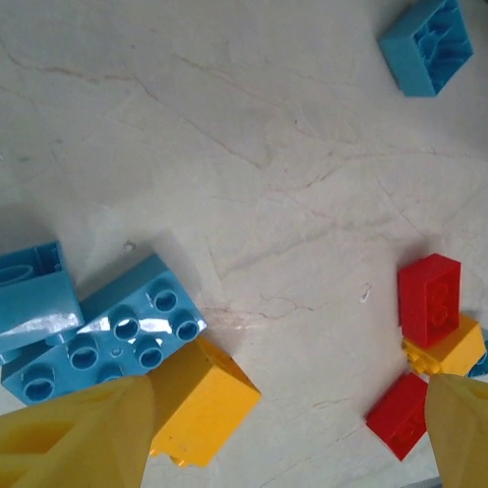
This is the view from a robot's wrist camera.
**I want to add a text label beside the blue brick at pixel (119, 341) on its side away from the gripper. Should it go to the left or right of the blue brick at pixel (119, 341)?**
left

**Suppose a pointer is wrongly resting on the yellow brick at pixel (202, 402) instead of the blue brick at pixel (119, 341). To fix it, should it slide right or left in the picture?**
left

